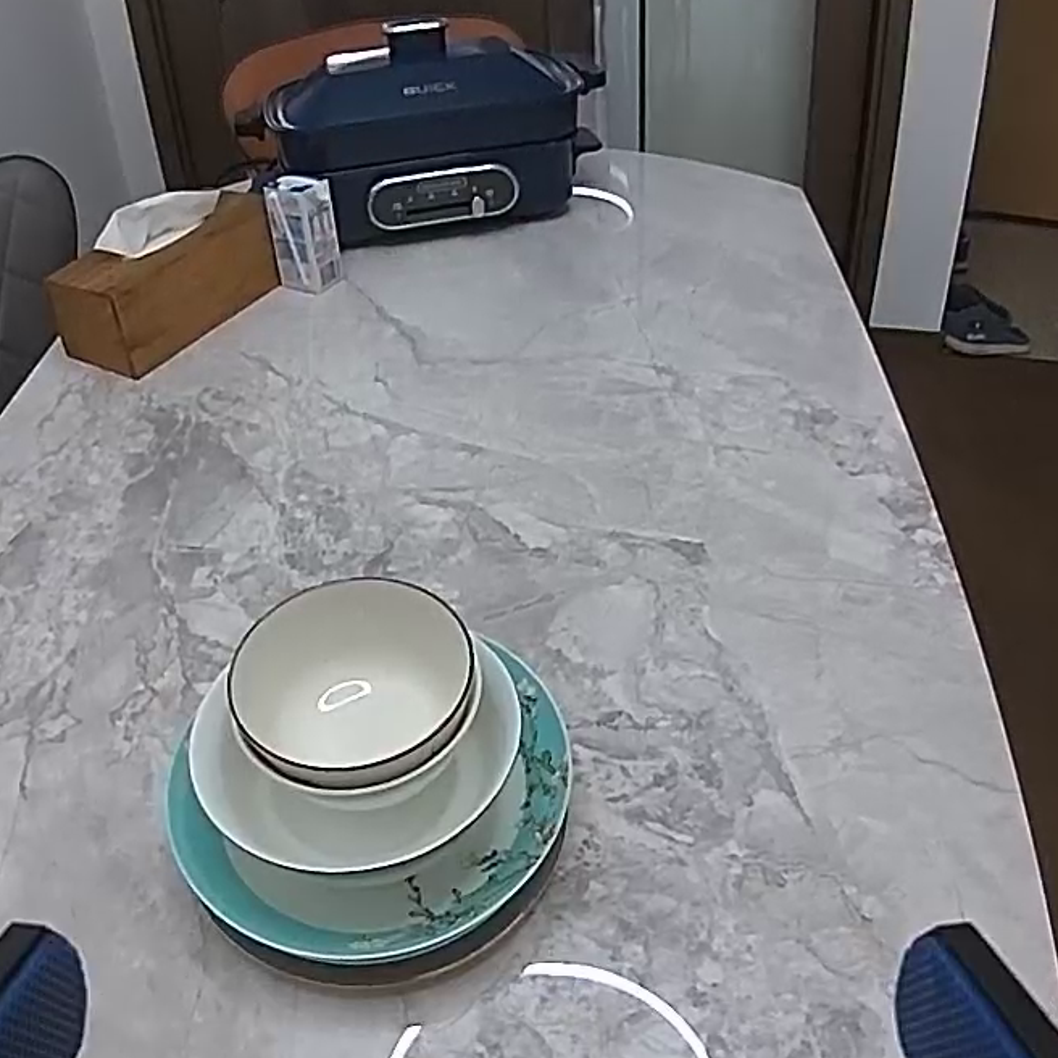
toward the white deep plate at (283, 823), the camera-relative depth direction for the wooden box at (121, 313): closer
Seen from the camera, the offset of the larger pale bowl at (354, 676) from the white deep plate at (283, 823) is 29 mm right, 65 mm up and 28 mm forward.
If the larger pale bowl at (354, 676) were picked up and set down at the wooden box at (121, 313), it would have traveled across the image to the left.
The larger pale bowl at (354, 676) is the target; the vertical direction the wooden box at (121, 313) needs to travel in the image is down.
